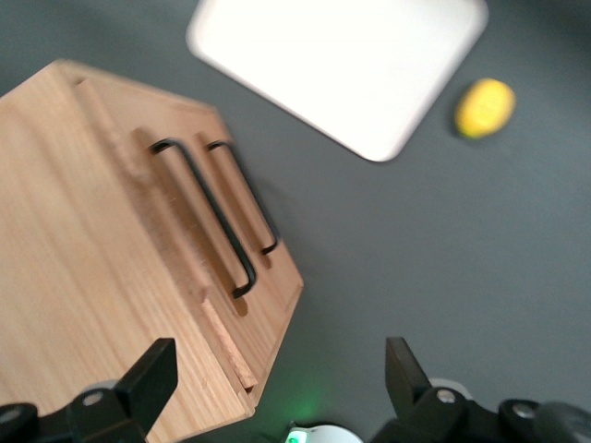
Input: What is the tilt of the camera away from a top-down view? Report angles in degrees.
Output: 15
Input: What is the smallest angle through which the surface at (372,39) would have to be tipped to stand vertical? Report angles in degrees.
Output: 90
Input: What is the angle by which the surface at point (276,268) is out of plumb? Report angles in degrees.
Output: 2
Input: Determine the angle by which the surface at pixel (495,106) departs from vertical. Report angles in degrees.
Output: 81
